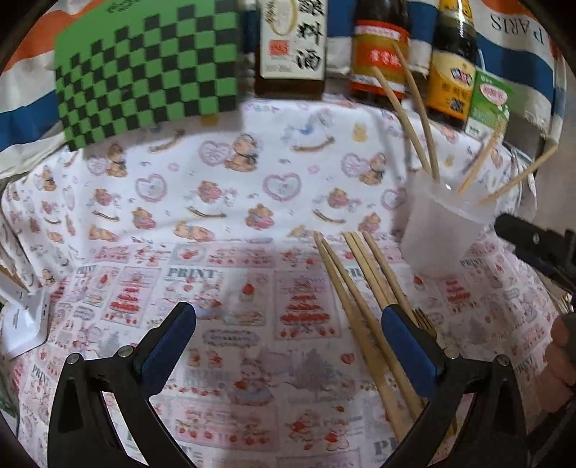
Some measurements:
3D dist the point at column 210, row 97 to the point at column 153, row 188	10.9 cm
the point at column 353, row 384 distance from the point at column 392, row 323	7.4 cm
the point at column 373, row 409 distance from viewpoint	11.3 cm
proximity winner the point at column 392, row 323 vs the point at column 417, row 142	the point at column 392, row 323
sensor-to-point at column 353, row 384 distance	13.0 cm
